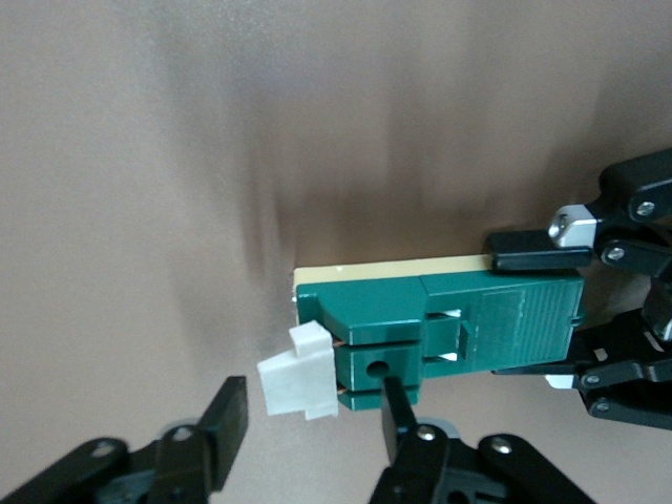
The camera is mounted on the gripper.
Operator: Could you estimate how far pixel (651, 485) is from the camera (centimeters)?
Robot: Roughly 26.6 centimeters.
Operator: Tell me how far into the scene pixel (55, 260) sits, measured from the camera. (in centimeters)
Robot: Roughly 17.1 centimeters from the viewpoint.
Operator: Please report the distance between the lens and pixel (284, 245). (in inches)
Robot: Somewhere near 6.9 inches.
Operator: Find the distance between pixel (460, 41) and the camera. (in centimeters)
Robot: That's 14.9 centimeters.
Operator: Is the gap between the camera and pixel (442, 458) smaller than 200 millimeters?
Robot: Yes.
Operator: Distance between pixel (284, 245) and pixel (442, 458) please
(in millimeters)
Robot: Somewhere around 105 millimeters.
